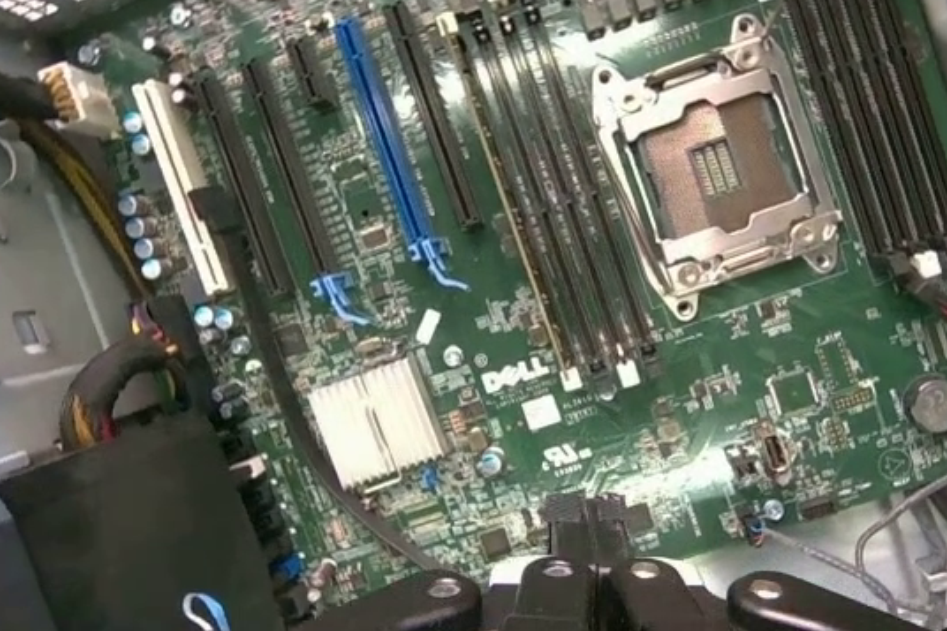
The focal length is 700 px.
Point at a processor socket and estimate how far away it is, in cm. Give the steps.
Location: (712, 161)
Edges: (679, 64), (751, 270)
Size in the image = sqrt((751 - 679)^2 + (270 - 64)^2) = 218 px
True size: about 8.3 cm
Depth = focal length * true size / size in the image = 700 * 8.3 / 218 = 26.7 cm
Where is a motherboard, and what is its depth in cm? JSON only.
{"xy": [587, 214], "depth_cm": 27.4}
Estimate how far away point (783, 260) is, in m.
0.265
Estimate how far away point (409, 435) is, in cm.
27.6
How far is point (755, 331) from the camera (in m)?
0.274
